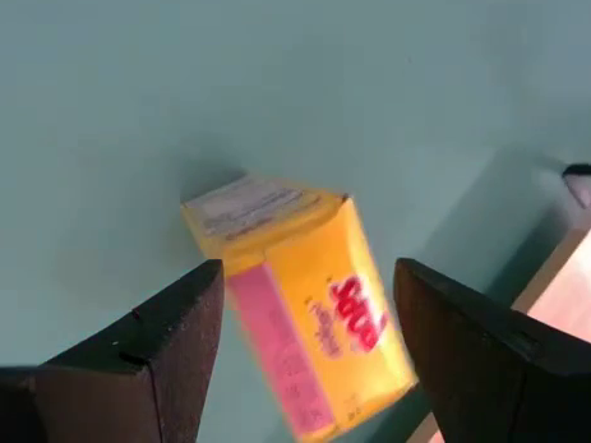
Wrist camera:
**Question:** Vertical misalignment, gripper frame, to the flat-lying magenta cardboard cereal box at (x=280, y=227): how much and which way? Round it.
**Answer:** Up: 0.01 meters.

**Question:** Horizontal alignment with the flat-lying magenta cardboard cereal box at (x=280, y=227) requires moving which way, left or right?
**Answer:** Left.

